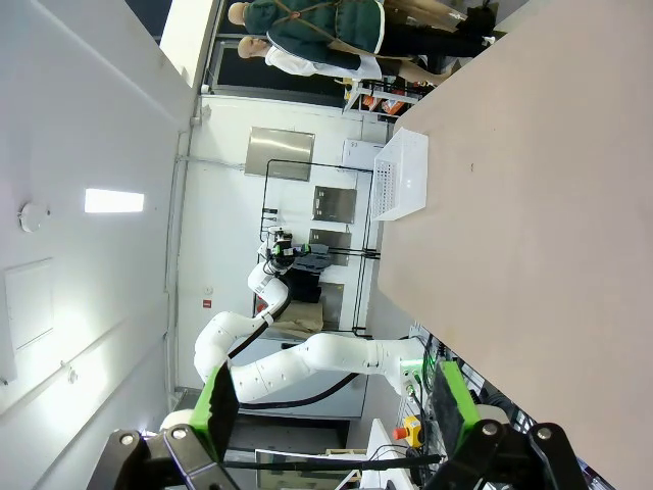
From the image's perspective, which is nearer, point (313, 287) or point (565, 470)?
point (565, 470)

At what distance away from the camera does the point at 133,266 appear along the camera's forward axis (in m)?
3.031

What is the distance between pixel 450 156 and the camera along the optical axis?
76.6cm

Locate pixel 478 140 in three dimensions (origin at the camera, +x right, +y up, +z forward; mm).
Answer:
(281, 228, 641)

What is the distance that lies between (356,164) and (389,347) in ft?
10.976

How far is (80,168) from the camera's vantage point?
1.977 metres

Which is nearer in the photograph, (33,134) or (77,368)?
(33,134)

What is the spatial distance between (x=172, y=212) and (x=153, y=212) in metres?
0.517

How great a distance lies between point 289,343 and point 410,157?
3398mm

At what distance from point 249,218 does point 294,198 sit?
0.566 metres

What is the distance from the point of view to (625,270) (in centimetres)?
30.0

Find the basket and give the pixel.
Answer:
[400,179]

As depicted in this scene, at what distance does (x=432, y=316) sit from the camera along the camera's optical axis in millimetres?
806

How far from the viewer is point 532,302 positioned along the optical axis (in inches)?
18.17

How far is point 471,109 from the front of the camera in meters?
0.667

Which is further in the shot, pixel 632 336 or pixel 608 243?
pixel 608 243

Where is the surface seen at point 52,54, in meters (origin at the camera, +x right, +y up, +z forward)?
(-1.499, 1.113, 1.370)

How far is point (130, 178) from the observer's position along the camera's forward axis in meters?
2.762
